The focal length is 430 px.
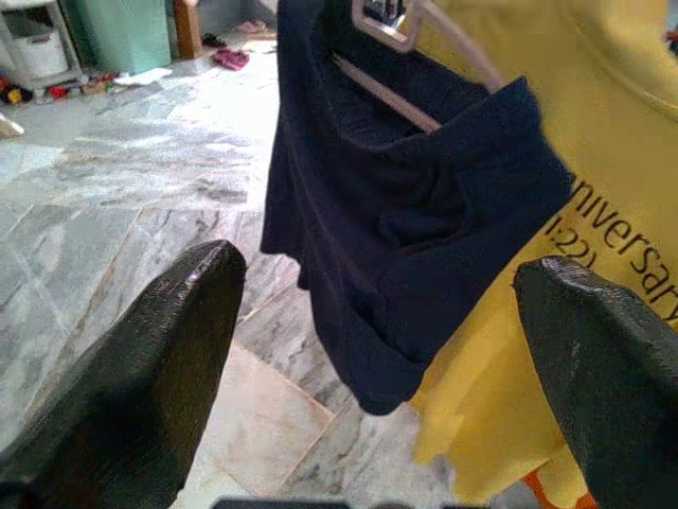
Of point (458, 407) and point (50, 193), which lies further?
point (50, 193)

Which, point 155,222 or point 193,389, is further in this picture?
point 155,222

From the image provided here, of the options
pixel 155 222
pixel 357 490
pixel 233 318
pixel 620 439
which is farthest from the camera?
pixel 155 222

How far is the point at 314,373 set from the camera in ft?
3.13

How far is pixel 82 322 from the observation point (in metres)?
1.00

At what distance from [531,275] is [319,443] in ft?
2.76

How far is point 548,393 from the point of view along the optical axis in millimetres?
89

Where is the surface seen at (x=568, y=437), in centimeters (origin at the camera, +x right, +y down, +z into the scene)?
(4.3, 3.5, 8.3)

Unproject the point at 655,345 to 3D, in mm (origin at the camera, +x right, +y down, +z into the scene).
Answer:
(45, 13, 63)

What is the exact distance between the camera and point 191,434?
0.07 metres

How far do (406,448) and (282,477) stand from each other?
24.4cm

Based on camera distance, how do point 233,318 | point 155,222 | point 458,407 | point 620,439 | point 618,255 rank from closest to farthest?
point 620,439
point 233,318
point 618,255
point 458,407
point 155,222

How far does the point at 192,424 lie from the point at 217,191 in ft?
4.64

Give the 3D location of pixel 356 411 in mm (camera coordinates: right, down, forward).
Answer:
(36, 328, 900)

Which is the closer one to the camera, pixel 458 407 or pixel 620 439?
pixel 620 439

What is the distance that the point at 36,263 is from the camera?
1.12 m

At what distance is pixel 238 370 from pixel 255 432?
14.3 centimetres

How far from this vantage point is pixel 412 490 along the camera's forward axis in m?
0.80

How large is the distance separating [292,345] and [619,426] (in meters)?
0.97

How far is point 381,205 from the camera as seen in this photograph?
0.29 meters

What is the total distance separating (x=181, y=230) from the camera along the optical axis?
126.2 centimetres

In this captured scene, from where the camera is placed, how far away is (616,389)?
0.220 ft
